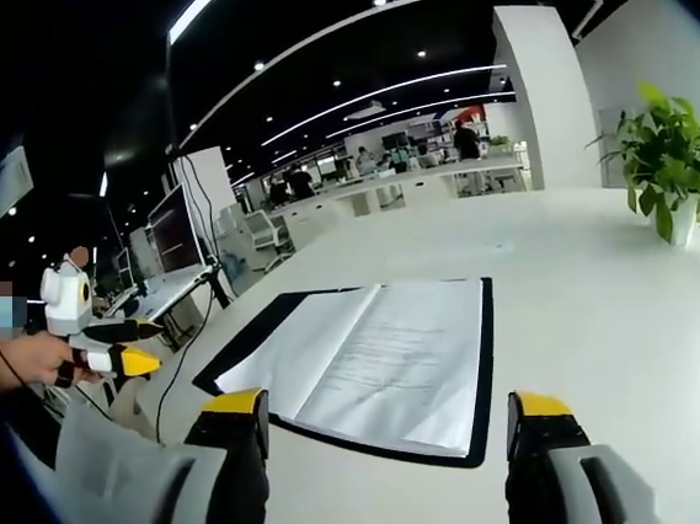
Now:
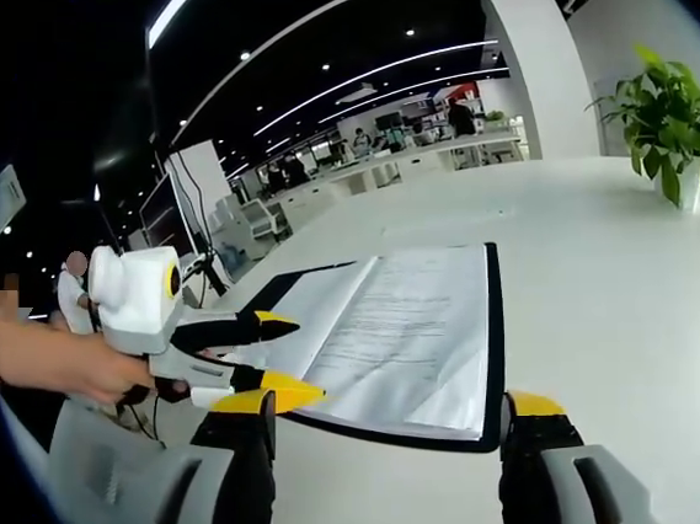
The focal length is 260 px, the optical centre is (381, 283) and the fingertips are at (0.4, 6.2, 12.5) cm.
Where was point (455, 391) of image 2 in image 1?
[447, 415]
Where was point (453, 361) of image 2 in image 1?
[446, 388]
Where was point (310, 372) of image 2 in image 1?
[315, 392]
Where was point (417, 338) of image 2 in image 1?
[415, 367]
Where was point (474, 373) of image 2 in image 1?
[463, 400]
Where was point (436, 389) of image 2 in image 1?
[430, 412]
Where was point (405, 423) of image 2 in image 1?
[403, 441]
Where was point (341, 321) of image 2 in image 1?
[345, 346]
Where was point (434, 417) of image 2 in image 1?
[429, 436]
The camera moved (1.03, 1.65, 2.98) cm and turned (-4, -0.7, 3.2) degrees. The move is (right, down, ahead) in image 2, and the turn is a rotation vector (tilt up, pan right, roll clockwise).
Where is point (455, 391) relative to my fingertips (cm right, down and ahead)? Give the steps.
In image 1: (447, 415)
Lens distortion: too large to triangulate
Estimated depth ≈ 18.3 cm
Right of the camera ≈ 5.7 cm
Down from the camera ≈ 8.4 cm
From the fingertips = (right, down, depth) - fingertips = (5.7, 8.4, 18.3) - (0.4, 6.2, 12.5) = (5.3, 2.2, 5.8) cm
Between the fingers? no
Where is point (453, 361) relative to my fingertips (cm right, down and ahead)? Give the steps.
In image 1: (446, 388)
Lens distortion: small
Without the rotation = (446, 388) rotated by (4, 0.7, -3.2) degrees = (453, 364)
Shift in y = 364 - 361 = 3 px, too small to triangulate
Estimated depth ≈ 21.2 cm
Right of the camera ≈ 6.2 cm
Down from the camera ≈ 6.7 cm
From the fingertips = (right, down, depth) - fingertips = (6.2, 6.7, 21.2) - (0.4, 6.2, 12.5) = (5.8, 0.5, 8.7) cm
Between the fingers? no
